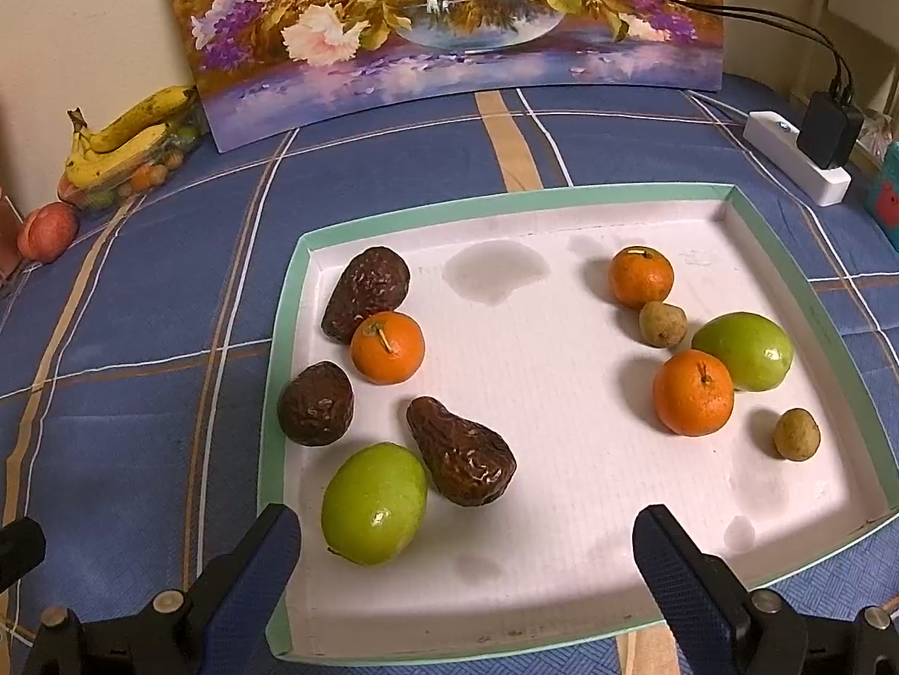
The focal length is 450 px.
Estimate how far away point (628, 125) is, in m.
0.336
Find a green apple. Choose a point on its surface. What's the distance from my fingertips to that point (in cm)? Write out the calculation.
Where the fingertips would meet: at (467, 509), depth ≈ 12.9 cm
Green apple: at (375, 498), depth ≈ 16.0 cm
Ahead = object depth - fingertip depth = 16.0 - 12.9 = 3.1 cm
Right of the fingertips ≈ -3.4 cm
Down from the fingertips ≈ 0.5 cm
Total distance = sqrt(ahead^2 + right^2 + down^2) = sqrt(3.1^2 + (-3.4)^2 + 0.5^2) = 4.6 cm
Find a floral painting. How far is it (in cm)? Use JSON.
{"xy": [278, 59], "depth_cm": 33.9}
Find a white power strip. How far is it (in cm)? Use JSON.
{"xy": [769, 132], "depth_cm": 29.6}
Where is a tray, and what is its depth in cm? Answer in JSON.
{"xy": [531, 351], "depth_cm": 22.5}
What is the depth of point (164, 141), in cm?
36.6
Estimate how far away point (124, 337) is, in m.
0.273
